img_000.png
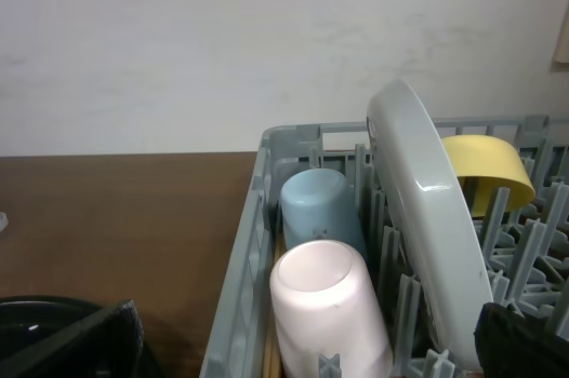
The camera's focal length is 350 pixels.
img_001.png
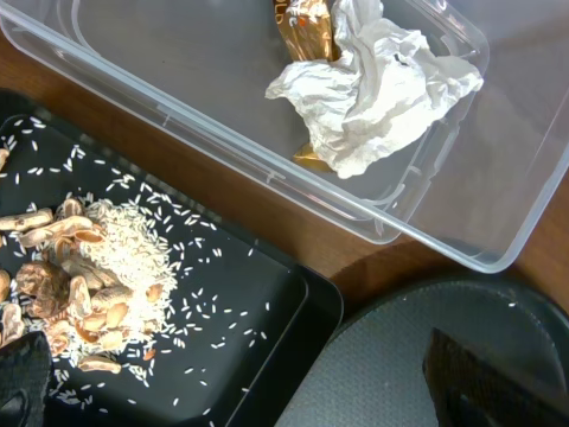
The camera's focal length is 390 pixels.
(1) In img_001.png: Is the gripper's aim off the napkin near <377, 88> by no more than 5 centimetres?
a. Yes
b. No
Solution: b.
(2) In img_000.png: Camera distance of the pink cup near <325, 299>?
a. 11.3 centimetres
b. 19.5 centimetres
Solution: b.
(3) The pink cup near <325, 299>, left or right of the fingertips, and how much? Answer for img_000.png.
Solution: 1.1 centimetres right.
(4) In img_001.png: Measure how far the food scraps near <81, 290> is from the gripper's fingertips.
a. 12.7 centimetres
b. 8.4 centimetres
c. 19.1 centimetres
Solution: c.
